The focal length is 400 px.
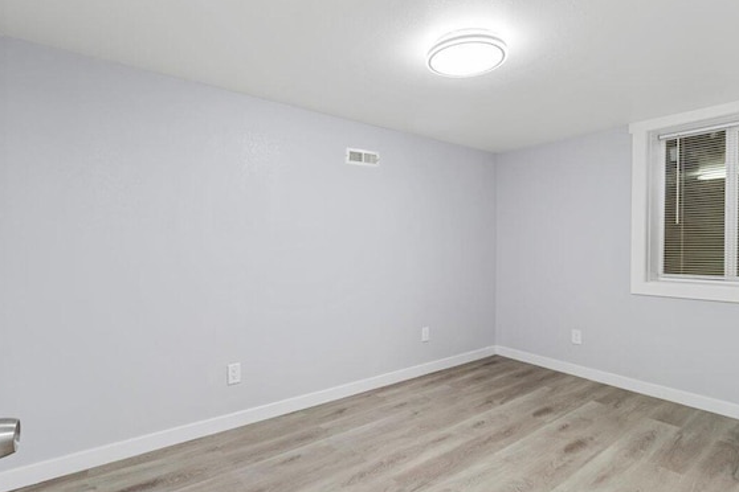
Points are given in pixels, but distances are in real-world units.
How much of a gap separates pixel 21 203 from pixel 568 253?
13.6 ft

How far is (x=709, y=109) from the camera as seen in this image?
10.1ft

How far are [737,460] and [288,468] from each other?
2.59 m

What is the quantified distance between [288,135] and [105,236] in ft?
4.53

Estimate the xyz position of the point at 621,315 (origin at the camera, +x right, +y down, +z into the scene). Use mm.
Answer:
(2211, 615, 3561)

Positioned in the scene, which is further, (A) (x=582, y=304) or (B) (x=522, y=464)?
(A) (x=582, y=304)

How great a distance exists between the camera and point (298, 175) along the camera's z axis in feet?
9.98

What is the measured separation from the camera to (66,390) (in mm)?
2136

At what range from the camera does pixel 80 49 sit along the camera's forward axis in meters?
2.17

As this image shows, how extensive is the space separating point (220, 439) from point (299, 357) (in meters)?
0.76

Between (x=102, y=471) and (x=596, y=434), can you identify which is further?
(x=596, y=434)

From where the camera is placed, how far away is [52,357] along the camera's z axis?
2098mm

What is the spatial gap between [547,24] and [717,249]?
248cm

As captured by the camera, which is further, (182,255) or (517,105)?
(517,105)

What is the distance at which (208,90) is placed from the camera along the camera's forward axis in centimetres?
264

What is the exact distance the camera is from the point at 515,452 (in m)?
2.41

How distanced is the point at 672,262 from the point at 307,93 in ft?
10.7

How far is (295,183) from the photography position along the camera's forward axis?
3025 mm

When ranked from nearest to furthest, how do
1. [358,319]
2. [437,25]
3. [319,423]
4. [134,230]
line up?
[437,25] → [134,230] → [319,423] → [358,319]

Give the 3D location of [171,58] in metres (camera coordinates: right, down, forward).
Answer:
(-1.11, -1.05, 2.29)

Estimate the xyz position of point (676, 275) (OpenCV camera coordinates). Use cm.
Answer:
(256, 25, 341)

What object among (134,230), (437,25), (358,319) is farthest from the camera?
(358,319)

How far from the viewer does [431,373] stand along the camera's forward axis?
3.89m
